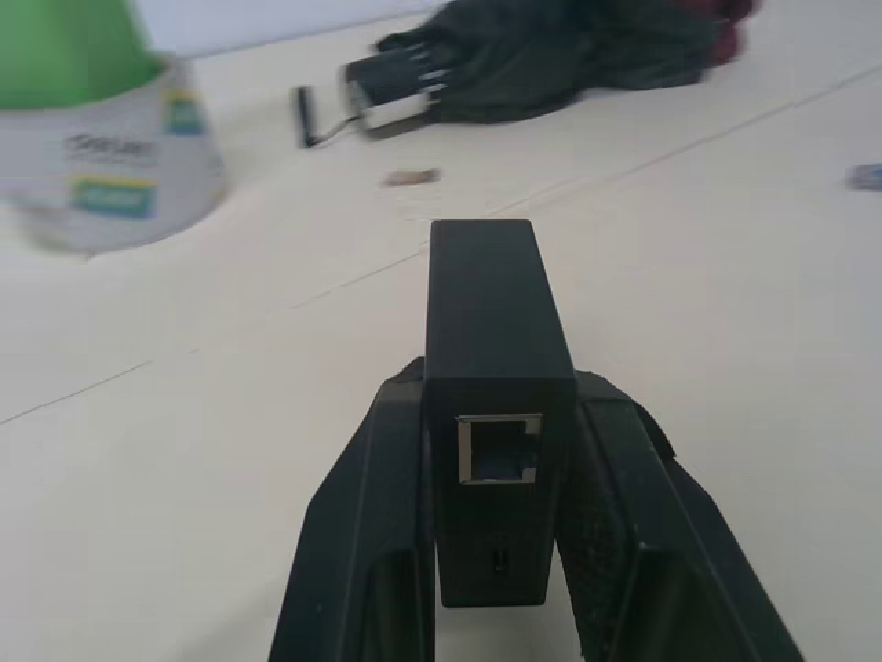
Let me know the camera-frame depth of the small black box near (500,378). 6.8 cm
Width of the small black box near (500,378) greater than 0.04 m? no
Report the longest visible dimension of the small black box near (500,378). 6.8 cm
